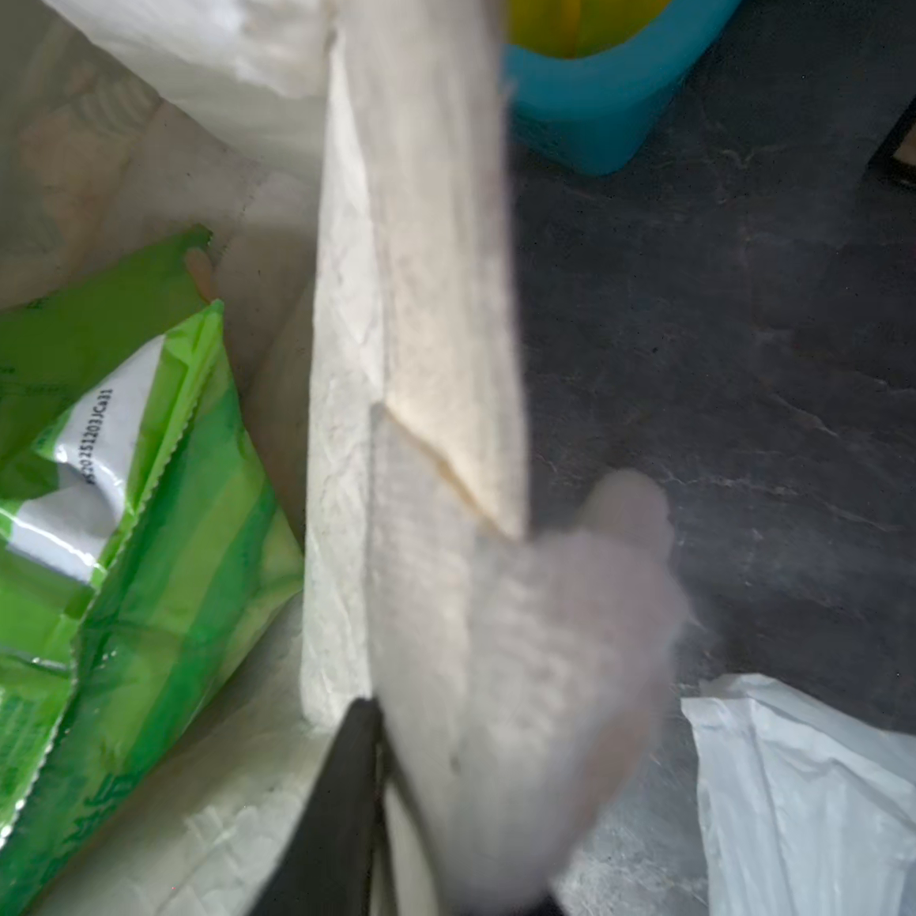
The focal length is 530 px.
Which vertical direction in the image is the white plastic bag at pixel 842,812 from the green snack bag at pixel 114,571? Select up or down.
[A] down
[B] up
A
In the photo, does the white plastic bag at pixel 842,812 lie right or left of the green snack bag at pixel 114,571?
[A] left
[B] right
B
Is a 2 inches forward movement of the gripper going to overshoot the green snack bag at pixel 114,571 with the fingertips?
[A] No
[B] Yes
B
